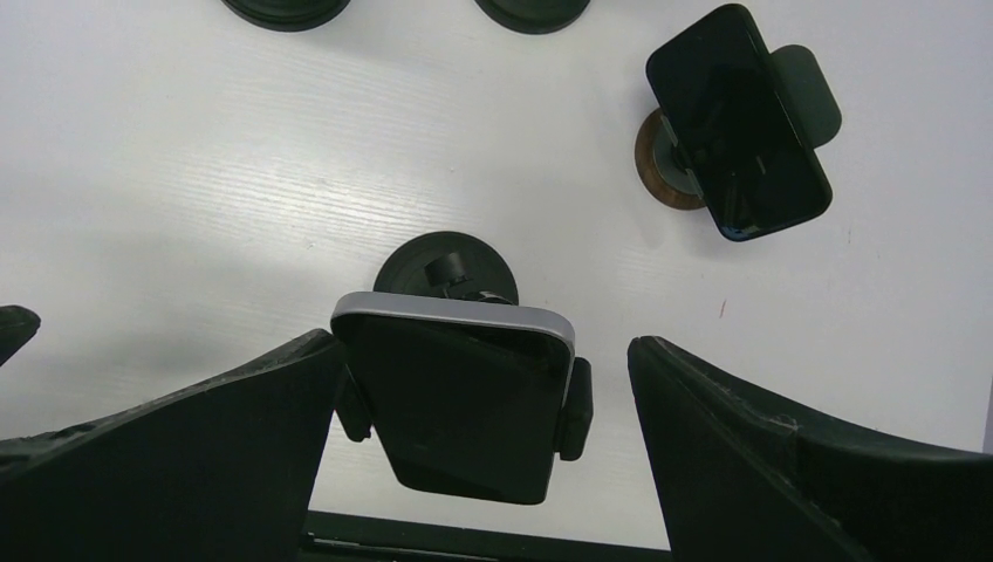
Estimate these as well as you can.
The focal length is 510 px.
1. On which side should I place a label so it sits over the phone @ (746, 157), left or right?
Right.
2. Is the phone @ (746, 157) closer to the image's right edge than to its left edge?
Yes.
